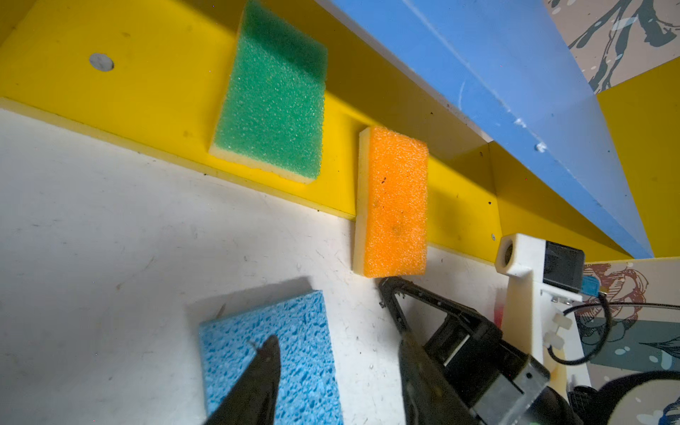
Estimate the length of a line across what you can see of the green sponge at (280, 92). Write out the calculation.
True span ≈ 6.7 cm
Edge pixels: (229, 80), (323, 103)
Apparent span = √((323 − 229)² + (103 − 80)²) = 97 px
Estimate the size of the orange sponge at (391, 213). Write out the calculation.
True span ≈ 11.8 cm
Edge pixels: (388, 275), (396, 133)
Apparent span = √((396 − 388)² + (275 − 133)²) = 142 px
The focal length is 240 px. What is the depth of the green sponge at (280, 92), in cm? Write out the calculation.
Depth = focal length × true span / apparent span = 240 × 6.7 / 97 = 16.6 cm
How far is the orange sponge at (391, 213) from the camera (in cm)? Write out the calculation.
Depth = focal length × true span / apparent span = 240 × 11.8 / 142 = 19.9 cm
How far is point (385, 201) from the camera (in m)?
0.20
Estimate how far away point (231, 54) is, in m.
0.18
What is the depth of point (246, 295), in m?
0.15
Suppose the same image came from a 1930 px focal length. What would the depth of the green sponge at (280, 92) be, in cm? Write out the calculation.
Depth = focal length × true span / apparent span = 1930 × 6.7 / 97 = 133.3 cm
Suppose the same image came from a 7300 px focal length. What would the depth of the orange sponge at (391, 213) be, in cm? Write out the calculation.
Depth = focal length × true span / apparent span = 7300 × 11.8 / 142 = 606.6 cm
